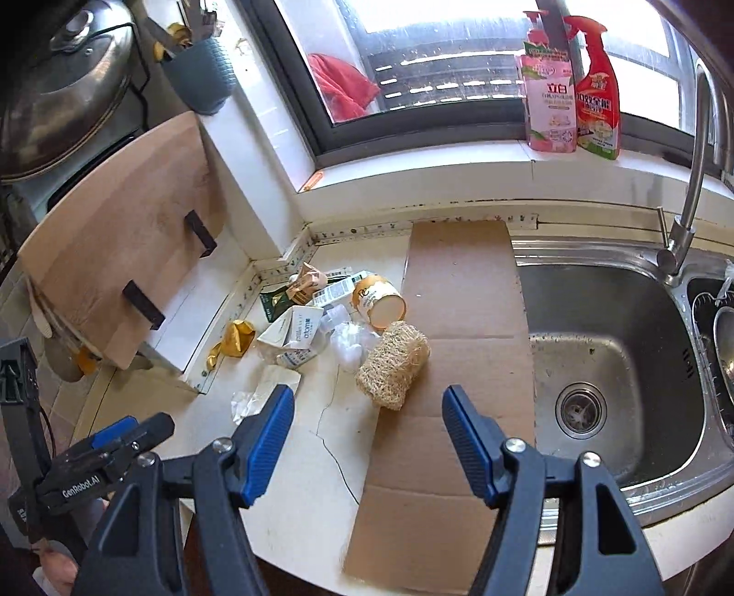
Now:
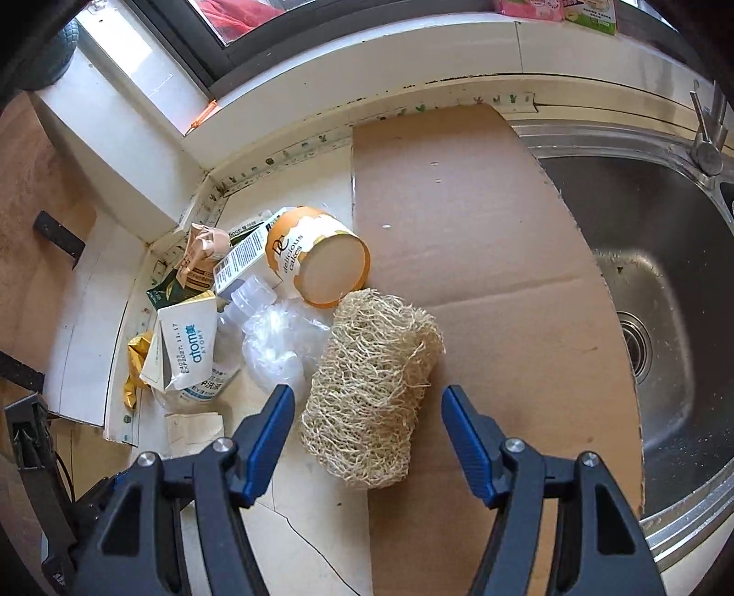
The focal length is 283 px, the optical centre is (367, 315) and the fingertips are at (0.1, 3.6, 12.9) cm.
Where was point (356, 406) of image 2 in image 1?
[387, 364]
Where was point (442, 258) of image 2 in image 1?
[444, 315]
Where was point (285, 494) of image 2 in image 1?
[327, 423]
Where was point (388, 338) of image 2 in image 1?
[406, 341]
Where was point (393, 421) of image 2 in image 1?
[401, 376]
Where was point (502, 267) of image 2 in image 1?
[473, 325]
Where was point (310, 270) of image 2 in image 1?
[376, 309]
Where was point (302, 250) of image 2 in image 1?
[375, 298]
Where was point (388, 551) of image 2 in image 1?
[382, 456]
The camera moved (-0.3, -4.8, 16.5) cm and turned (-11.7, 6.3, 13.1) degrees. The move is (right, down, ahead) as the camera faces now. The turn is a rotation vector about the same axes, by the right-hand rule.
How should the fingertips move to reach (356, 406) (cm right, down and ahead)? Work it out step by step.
In image 1: (387, 364)
Lens distortion: small
Corrected for the turn = (387, 364) rotated by (11.7, -6.3, -13.1) degrees = (360, 304)
Disparity in y = 304 − 406 = -102 px
Pixels from centre = 304 − 315 = -11 px
Depth = (focal length × move down − pixels from centre × move ahead) / disparity = (283 × (-4.8) − (-11) × 16.5) / (-102) = (-1358.4 − (-181.5)) / (-102) = -1176.9 / (-102) = 11.5 cm
Right of the camera = (x − centre x) × depth / focal length = (356 − 367) × 11.5 / 283 = -0.4 cm
Down from the camera = (y − centre y) × depth / focal length = (406 − 315) × 11.5 / 283 = 3.7 cm
From the fingertips = (right, down, depth) − fingertips = (-0.4, 3.7, 11.5) − (0.1, 3.6, 12.9) = (-0.5, 0.1, -1.4) cm
Would the fingertips close on that exact spot? yes
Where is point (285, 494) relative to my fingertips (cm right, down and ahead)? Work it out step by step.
In image 1: (327, 423)
Lens distortion: too large to triangulate
Depth ≈ 15.8 cm
Right of the camera ≈ -5.6 cm
Down from the camera ≈ 12.2 cm
From the fingertips = (right, down, depth) − fingertips = (-5.6, 12.2, 15.8) − (0.1, 3.6, 12.9) = (-5.7, 8.6, 2.9) cm
Would the fingertips close on that exact spot? no
